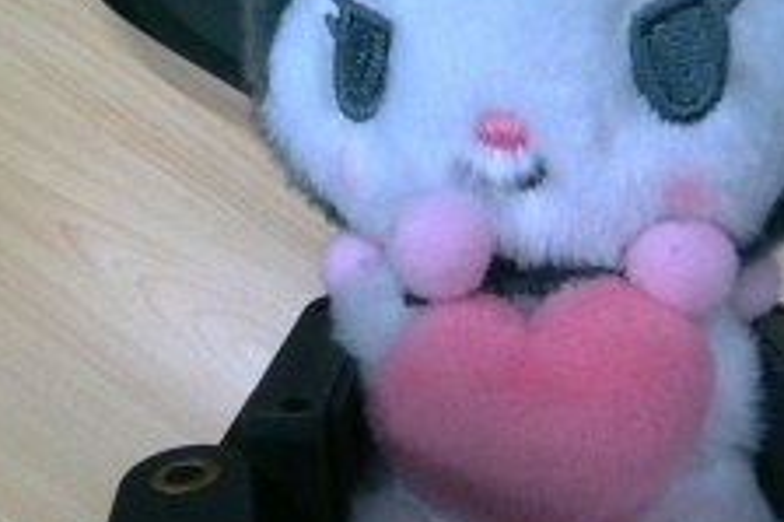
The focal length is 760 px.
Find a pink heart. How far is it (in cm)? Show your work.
Position in the image: (537, 411)
Endpoints: (416, 324), (666, 471)
Size in pixels = sqrt((666 - 416)**2 + (471 - 324)**2) = 290 px
Real size ~ 2.9 cm
Distance = focal length * real size / size in pixels = 760 * 2.9 / 290 = 7.6 cm
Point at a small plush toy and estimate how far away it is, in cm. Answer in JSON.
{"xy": [582, 85], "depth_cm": 7.0}
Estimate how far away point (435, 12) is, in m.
0.070
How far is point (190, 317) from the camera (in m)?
0.320
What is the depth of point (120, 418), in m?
0.327
